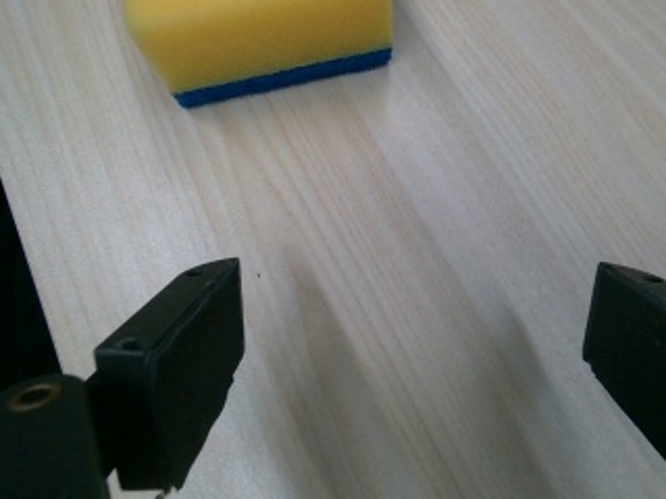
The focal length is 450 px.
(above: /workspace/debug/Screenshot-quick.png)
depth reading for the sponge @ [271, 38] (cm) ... 12.5
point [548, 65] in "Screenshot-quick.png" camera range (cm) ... 13.8
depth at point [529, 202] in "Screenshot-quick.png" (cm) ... 12.6
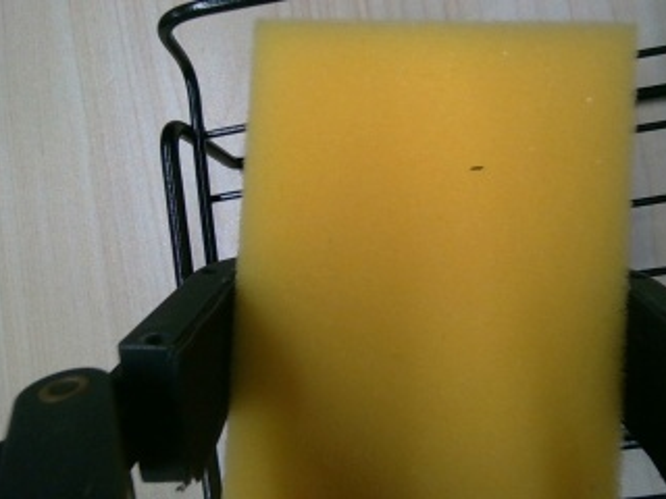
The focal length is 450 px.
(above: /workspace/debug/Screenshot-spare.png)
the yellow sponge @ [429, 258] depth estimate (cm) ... 6.6
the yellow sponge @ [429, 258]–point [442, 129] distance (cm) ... 2.5
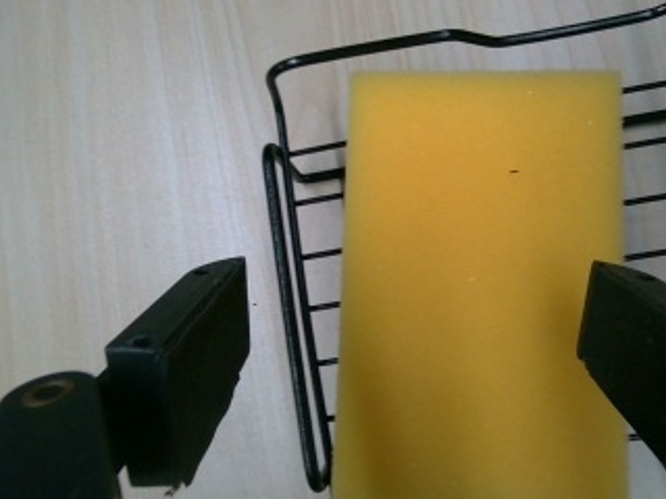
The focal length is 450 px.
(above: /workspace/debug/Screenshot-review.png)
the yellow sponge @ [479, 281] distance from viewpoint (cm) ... 10.7
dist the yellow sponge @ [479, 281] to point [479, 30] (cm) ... 12.6
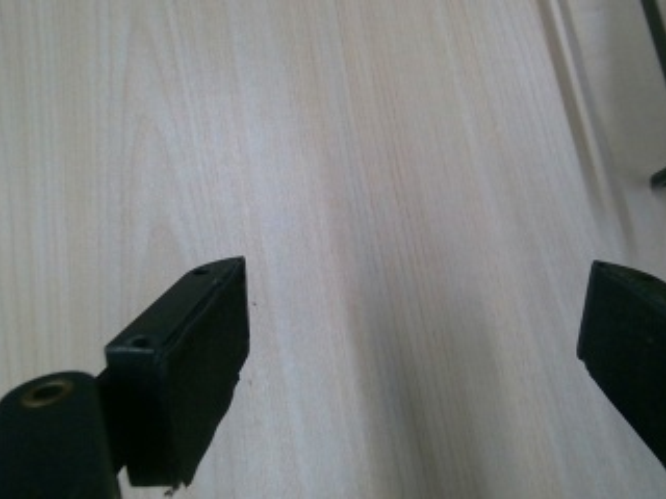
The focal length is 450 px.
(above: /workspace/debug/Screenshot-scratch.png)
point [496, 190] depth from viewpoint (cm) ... 15.1
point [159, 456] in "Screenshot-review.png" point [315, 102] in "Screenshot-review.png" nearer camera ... point [159, 456] in "Screenshot-review.png"
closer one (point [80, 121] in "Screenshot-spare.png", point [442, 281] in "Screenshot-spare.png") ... point [442, 281] in "Screenshot-spare.png"
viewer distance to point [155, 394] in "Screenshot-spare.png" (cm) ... 6.4
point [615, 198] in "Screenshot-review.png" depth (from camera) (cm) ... 10.5
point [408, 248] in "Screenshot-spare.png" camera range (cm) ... 6.6
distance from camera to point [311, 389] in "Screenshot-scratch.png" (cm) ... 15.2
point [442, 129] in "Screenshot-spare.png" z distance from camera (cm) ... 7.6
